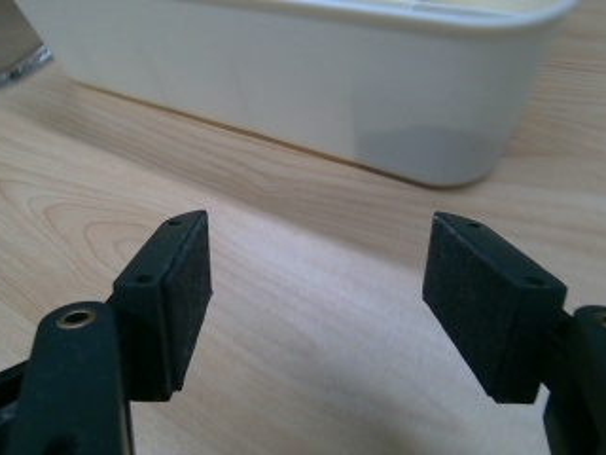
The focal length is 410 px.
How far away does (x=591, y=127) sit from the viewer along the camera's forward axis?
19.6 centimetres

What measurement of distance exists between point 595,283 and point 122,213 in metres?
0.20

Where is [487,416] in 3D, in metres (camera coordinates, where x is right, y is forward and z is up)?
(0.056, 0.127, -0.057)

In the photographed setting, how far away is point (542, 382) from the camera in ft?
0.24

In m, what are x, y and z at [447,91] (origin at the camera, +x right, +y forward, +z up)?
(0.048, 0.138, 0.045)

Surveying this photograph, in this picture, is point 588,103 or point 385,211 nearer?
point 385,211

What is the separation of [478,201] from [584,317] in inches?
4.51

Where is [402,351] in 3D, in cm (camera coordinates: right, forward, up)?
(3.4, 14.1, -4.2)

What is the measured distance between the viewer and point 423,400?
13.1 centimetres

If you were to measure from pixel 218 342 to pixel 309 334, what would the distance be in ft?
0.11

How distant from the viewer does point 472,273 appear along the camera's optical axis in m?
0.08

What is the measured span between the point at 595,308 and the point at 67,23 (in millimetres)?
261

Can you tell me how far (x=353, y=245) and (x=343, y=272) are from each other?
13 mm

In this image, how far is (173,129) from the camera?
0.748ft

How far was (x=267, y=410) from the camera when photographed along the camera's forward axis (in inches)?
5.27

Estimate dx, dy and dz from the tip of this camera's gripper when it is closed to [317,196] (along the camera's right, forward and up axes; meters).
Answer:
(0.002, 0.074, 0.021)

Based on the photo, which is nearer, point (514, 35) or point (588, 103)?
point (514, 35)

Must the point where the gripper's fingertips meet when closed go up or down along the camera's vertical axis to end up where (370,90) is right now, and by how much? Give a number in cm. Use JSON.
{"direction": "up", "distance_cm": 5.7}

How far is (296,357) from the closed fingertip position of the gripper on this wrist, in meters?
0.05

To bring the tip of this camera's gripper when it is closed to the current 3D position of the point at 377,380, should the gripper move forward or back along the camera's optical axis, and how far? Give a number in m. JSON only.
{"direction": "forward", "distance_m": 0.024}

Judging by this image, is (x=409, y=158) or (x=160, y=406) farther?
(x=409, y=158)

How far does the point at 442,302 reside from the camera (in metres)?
0.10

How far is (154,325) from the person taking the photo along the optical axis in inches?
2.72

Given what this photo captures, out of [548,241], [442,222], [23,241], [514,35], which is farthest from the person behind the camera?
[23,241]

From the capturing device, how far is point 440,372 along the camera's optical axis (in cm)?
13.6

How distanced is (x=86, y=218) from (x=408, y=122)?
15.3cm

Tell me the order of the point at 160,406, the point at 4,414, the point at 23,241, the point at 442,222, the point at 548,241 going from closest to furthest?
1. the point at 4,414
2. the point at 442,222
3. the point at 160,406
4. the point at 548,241
5. the point at 23,241
